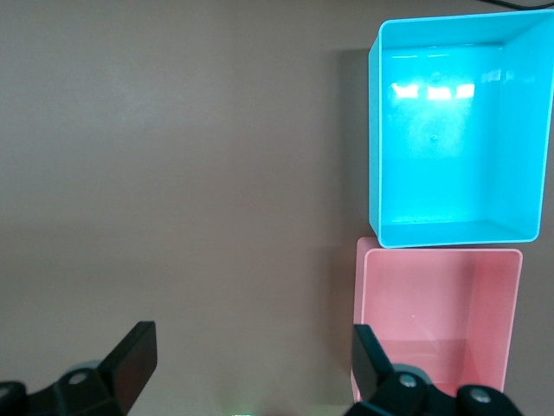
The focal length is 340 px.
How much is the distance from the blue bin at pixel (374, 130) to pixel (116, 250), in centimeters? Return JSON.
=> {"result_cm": 50.2}
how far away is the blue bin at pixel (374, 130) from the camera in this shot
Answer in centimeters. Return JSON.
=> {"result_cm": 52.4}
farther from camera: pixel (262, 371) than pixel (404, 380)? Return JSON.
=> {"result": true}
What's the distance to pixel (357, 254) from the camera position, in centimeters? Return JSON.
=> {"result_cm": 61.0}
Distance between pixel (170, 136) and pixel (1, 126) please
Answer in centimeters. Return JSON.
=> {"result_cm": 29.9}
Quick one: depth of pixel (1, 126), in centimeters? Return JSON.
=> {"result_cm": 58.1}
